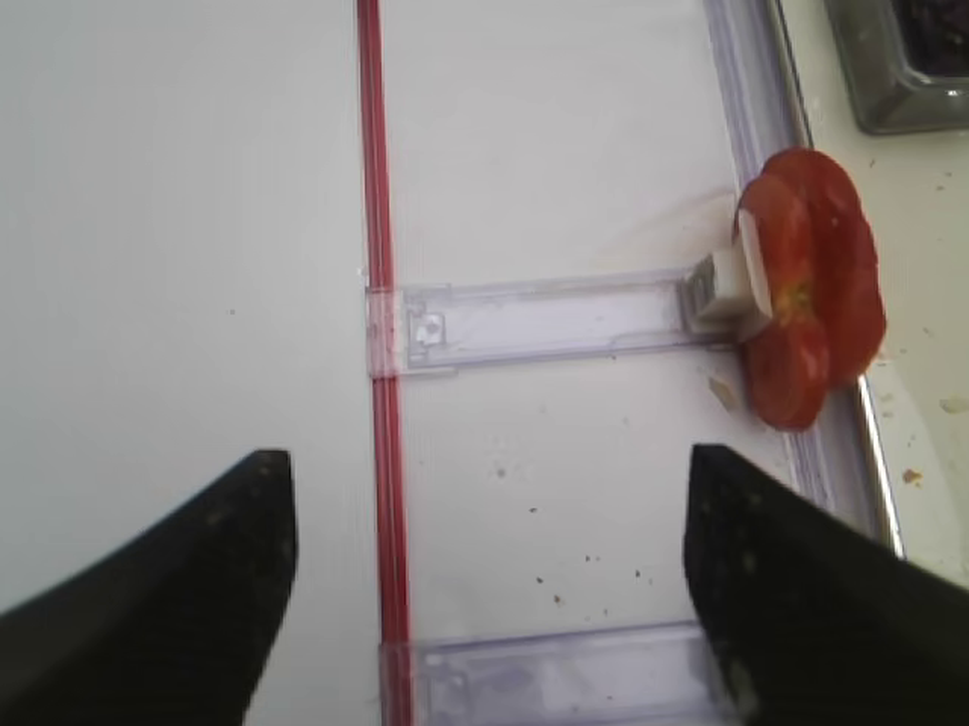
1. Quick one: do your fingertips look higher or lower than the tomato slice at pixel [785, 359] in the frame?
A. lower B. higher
A.
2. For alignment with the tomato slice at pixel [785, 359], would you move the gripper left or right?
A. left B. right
B.
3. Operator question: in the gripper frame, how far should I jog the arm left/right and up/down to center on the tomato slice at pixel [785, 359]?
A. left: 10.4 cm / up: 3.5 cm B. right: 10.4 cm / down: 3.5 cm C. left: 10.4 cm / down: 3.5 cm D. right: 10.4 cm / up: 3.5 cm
B.
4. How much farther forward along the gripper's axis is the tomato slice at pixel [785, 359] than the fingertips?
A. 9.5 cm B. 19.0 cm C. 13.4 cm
C.
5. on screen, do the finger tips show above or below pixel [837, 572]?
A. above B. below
A.
